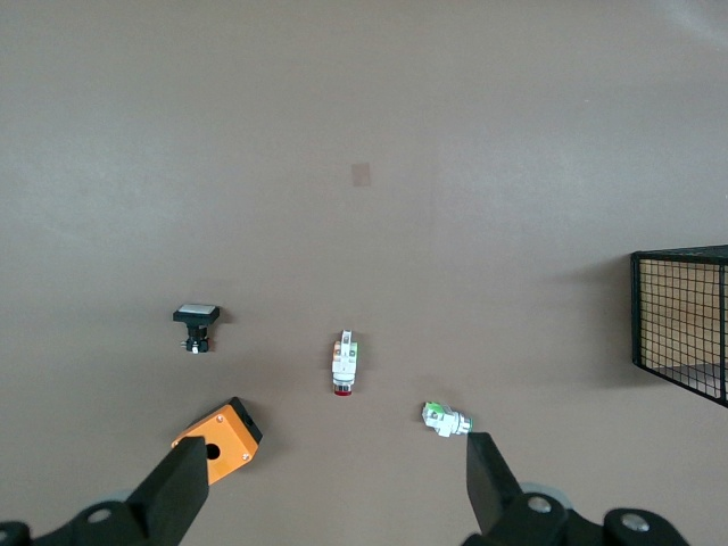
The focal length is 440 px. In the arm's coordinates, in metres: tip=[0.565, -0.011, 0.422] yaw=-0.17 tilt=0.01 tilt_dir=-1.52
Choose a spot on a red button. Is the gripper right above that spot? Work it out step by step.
Red button: pixel (345, 363)
Spot straight below the gripper: (359, 291)
Gap right in the picture ≈ -0.018 m
Gap up in the picture ≈ -0.087 m
Picture right, in the arm's axes = (cos(yaw), sin(yaw)) = (cos(-0.17), sin(-0.17)) = (0.986, -0.169)
Picture up, in the arm's axes = (-sin(yaw), cos(yaw)) = (0.169, 0.986)
Move = gap right * picture right + gap up * picture up = -0.018 * (0.986, -0.169) + (-0.087) * (0.169, 0.986) = (-0.032, -0.083) m
Goal = tip + move = (0.565, -0.011) + (-0.032, -0.083) = (0.533, -0.094) m
Length of the move = sqrt((-0.032)^2 + (-0.083)^2) = 0.089 m
Lined up (within 0.02 m)? 0.089 >= 0.02, so no
